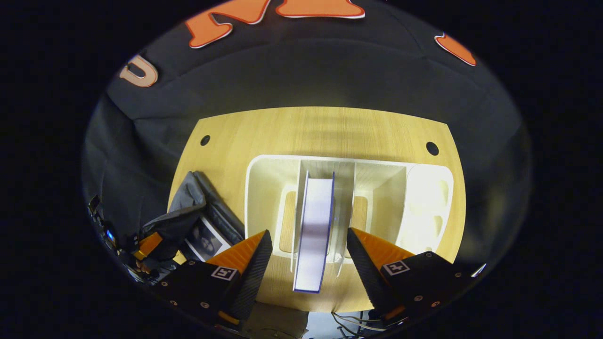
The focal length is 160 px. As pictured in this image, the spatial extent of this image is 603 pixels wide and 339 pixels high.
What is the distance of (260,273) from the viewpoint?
0.090m

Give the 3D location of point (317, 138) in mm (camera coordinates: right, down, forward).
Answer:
(42, -113, 417)

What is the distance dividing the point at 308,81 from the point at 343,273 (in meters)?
0.545

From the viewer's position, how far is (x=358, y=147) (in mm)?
386

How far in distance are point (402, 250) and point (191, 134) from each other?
32.09 inches

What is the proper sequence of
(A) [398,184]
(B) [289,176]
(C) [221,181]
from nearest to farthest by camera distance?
(A) [398,184]
(B) [289,176]
(C) [221,181]

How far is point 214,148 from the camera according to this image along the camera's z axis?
19.30 inches

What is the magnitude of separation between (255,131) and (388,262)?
50.9 centimetres

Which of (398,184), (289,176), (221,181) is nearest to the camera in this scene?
(398,184)

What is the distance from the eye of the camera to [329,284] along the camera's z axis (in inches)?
10.55

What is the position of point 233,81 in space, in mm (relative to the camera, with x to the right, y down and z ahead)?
(-199, -299, 325)

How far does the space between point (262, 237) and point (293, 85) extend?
39.9 cm

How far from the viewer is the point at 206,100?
0.388 metres

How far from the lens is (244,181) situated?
418 millimetres

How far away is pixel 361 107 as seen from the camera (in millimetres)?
402

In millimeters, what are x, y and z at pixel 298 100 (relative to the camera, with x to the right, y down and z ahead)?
(-14, -254, 419)

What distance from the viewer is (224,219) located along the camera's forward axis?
0.360 m

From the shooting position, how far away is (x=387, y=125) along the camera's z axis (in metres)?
0.390

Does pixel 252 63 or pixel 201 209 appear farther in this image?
pixel 201 209

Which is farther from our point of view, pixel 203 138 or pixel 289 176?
pixel 203 138

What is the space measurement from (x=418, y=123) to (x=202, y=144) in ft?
2.670

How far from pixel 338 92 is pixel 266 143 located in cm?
27.2

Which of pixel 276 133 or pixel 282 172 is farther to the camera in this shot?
pixel 276 133
